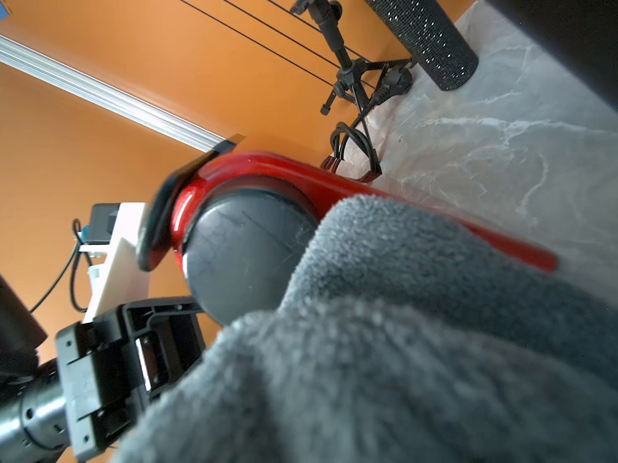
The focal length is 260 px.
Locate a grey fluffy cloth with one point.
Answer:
(410, 341)

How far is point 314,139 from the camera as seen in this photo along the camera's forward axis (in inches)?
25.32

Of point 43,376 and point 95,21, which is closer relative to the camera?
point 43,376

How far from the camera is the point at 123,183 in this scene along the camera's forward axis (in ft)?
2.067

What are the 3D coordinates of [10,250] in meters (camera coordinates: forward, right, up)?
(0.531, -0.667, -0.041)

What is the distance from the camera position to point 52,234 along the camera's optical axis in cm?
56.3

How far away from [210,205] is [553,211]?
0.645ft

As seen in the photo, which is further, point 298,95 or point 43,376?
point 298,95

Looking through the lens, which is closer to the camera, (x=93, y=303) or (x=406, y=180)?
(x=93, y=303)

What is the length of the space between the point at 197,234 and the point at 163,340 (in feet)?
0.334

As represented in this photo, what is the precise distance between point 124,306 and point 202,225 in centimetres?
10.4

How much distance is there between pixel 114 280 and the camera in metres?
0.175

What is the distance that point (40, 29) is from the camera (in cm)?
52.3

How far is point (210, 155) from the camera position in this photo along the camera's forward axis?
126 mm

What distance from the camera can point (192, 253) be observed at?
103 millimetres

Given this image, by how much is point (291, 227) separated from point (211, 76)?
57.6cm

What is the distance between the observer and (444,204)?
24.6cm

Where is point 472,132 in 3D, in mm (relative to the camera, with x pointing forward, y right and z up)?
(245, 147, 83)
